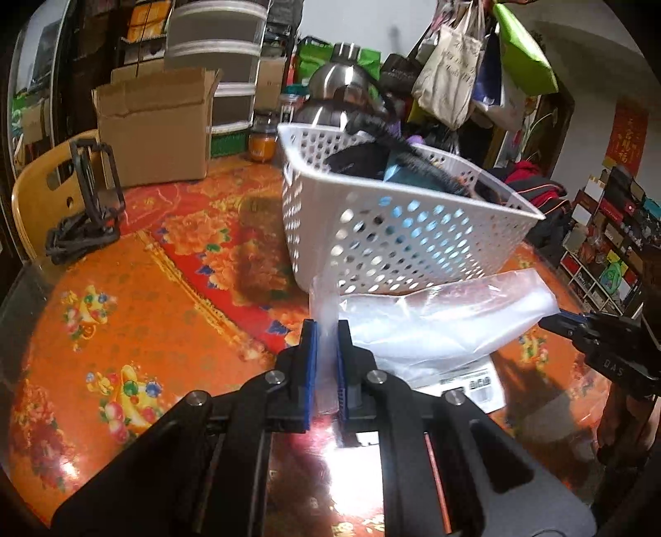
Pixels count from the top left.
Operator: What's the z-distance of the spot at pixel 392,273 from the camera? I need it in mm. Return JSON.
Robot: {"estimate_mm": 221}
Operator: Estimate the distance between the camera and the spot at pixel 341,225. I need it in mm. Return JSON.
Robot: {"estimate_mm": 172}
Operator: Is the spot at pixel 286,438 at a shallower depth than the spot at pixel 398,142? Return JSON.
Robot: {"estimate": true}
